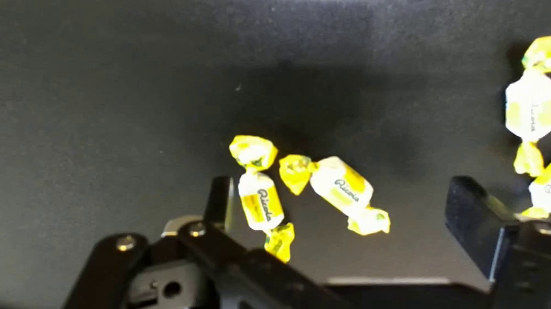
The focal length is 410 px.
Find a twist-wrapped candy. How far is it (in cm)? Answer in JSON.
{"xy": [532, 92], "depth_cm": 15.8}
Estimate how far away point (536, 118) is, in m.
0.16
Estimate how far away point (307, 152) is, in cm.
17.5
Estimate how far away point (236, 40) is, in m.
0.16
